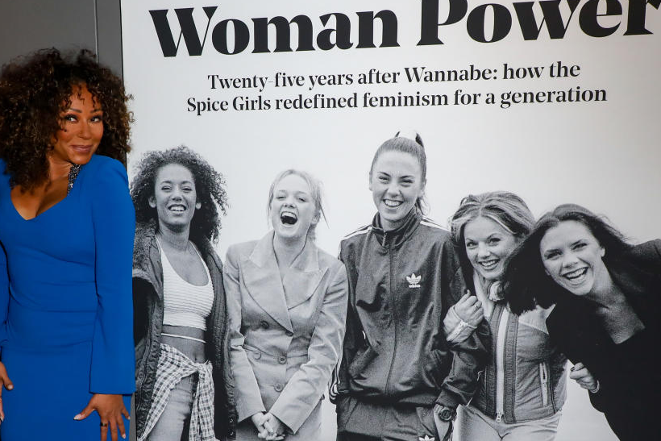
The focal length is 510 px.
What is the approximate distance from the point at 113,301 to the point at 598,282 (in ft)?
4.88

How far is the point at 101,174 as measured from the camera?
1427 millimetres

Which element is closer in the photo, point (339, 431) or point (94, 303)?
point (94, 303)

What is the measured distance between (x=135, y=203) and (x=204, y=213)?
241mm

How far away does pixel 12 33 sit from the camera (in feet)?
5.61

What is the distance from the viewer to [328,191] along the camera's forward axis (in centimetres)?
170

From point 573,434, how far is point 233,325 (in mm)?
1192

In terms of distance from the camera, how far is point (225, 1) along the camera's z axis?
1.65 meters

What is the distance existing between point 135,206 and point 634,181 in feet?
5.34

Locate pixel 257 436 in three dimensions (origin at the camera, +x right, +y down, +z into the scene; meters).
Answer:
(-0.26, 0.75, 1.78)

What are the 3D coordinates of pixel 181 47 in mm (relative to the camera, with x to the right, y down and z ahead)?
(-491, -569, 1678)

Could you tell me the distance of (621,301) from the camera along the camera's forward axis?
5.51 ft

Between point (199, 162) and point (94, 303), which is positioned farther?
point (199, 162)

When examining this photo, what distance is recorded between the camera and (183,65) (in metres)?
1.69

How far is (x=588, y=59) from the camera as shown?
5.24 ft

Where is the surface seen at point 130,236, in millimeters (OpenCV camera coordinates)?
(-567, 46, 1430)

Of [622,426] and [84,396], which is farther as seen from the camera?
[622,426]

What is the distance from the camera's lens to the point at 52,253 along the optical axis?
4.59 feet

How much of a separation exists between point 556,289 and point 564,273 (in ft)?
0.18

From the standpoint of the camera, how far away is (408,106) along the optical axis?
1.65 m

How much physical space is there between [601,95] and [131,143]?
4.98ft
